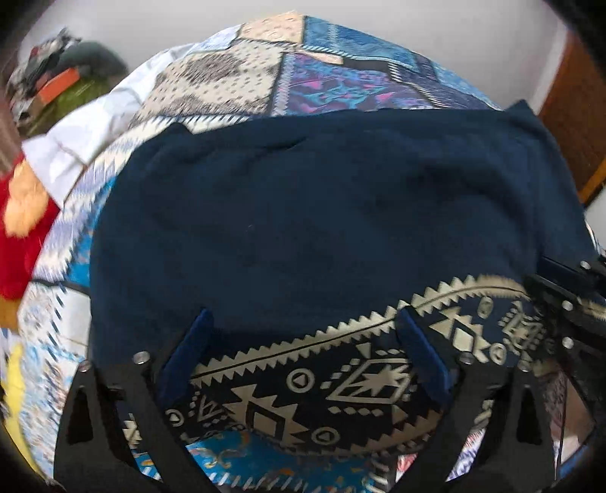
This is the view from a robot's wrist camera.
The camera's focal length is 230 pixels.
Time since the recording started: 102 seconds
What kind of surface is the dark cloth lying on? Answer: It is lying on a patchwork-patterned cover that looks like a bedspread.
Where along the depth axis is the navy garment at pixel x=322, y=212, counting from the camera? Answer: Maybe 0.118 m.
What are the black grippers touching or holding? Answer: They are at the near edge of a dark navy cloth with a tan geometric pattern.
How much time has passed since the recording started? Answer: 102 seconds have passed since the recording started.
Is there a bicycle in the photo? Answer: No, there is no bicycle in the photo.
